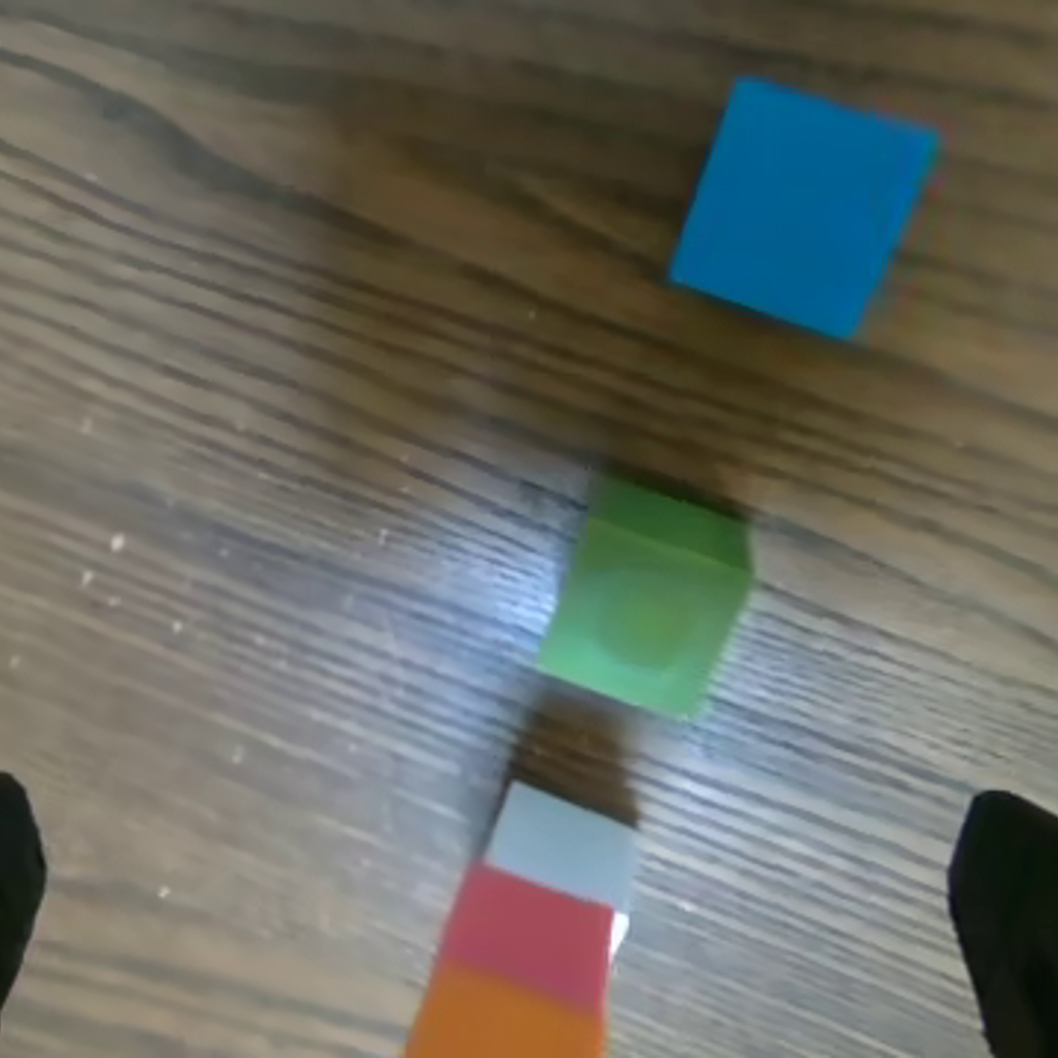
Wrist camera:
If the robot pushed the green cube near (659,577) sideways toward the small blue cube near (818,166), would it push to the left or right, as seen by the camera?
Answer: right
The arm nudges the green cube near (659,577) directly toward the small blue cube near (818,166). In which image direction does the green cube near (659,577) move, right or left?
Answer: right
